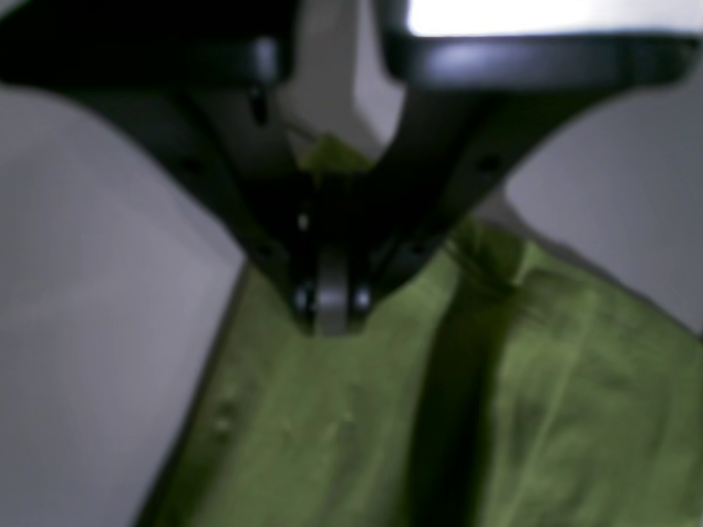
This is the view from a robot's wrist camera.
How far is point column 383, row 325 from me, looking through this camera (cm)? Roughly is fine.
Close to 13cm.
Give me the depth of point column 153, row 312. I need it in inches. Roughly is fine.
About 4in.
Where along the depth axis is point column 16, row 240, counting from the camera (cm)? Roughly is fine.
Somewhere near 8cm.
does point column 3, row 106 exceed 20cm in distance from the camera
No
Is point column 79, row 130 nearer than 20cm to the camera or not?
Yes
